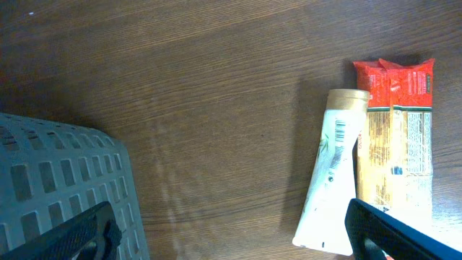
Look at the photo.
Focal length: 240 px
the long package at (395,169) left/right of gripper = Right.
the white tube at (321,235) left/right of gripper = Right.
the grey slotted basket at (66,168) left/right of gripper = Left.
